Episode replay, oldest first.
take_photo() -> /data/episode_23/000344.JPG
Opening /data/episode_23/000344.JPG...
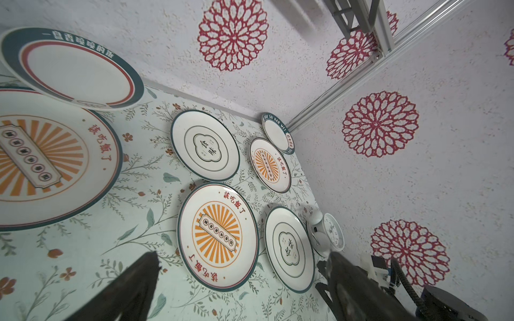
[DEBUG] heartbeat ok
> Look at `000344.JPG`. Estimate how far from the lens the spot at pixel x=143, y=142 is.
33.6 cm
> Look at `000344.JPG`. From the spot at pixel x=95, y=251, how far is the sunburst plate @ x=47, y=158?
12.9 cm
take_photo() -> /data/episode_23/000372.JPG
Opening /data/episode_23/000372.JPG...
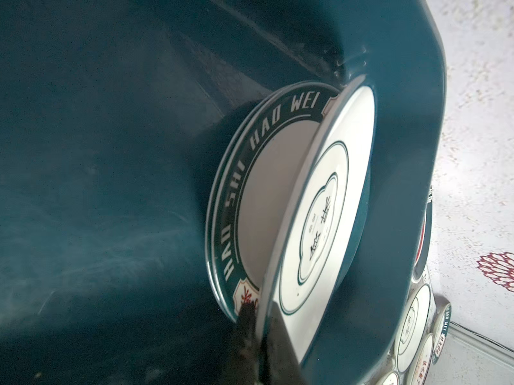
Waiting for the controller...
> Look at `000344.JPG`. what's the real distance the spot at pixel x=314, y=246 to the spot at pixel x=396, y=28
66.0 cm
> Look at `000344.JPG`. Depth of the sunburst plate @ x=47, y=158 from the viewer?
23.2 cm
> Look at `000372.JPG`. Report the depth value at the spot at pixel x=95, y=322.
11.2 cm
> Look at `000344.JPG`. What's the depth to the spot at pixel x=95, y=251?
22.6 cm
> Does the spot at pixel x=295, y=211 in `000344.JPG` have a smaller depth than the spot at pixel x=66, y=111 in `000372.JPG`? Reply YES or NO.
NO
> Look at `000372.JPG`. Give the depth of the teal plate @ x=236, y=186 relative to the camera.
12.1 cm
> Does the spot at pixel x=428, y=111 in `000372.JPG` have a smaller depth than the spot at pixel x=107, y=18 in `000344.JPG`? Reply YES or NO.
YES
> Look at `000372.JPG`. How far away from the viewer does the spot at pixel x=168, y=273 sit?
13.0 cm
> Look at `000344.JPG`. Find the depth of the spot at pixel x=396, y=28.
54.0 cm
